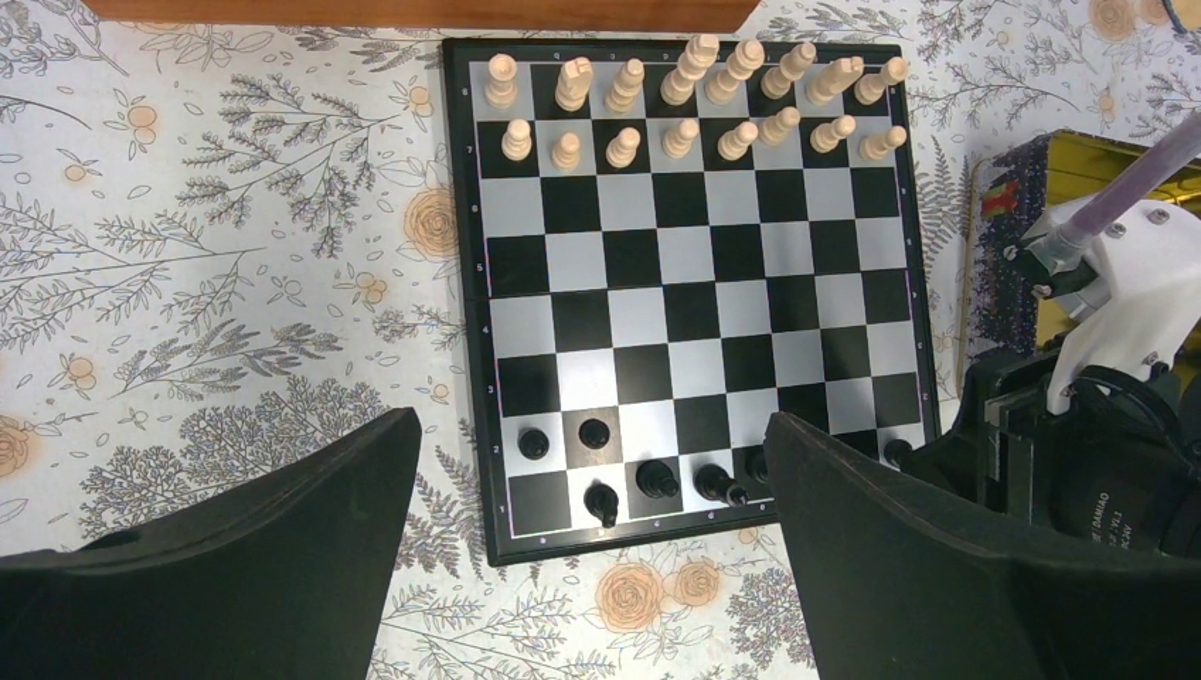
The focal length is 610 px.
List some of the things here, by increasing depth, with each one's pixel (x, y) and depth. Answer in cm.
beige wooden chess piece: [700, 53]; 30.0 cm
beige wooden chess piece: [575, 78]; 30.3 cm
beige wooden chess piece: [502, 84]; 30.4 cm
beige wooden chess piece: [748, 55]; 30.7 cm
beige wooden chess piece: [516, 140]; 31.1 cm
beige wooden chess piece: [621, 97]; 31.9 cm
black chess piece: [533, 444]; 32.3 cm
black chess piece: [599, 499]; 32.5 cm
black chess piece: [656, 479]; 32.7 cm
beige wooden chess piece: [679, 139]; 32.9 cm
black chess piece: [595, 434]; 33.0 cm
black chess piece: [713, 482]; 33.4 cm
beige wooden chess piece: [839, 75]; 33.4 cm
black and white chessboard: [647, 281]; 34.1 cm
beige wooden chess piece: [731, 146]; 34.3 cm
beige wooden chess piece: [773, 129]; 34.4 cm
beige wooden chess piece: [775, 84]; 35.2 cm
beige wooden chess piece: [826, 136]; 35.5 cm
beige wooden chess piece: [877, 146]; 36.2 cm
beige wooden chess piece: [868, 89]; 36.6 cm

